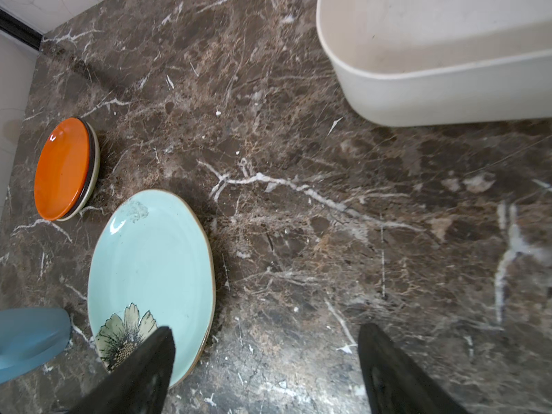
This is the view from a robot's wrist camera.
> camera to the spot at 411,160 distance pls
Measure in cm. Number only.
17.9
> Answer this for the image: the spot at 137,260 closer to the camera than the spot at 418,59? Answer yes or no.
No.
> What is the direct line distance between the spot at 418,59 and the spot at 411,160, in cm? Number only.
7.4
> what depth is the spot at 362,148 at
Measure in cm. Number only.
19.4
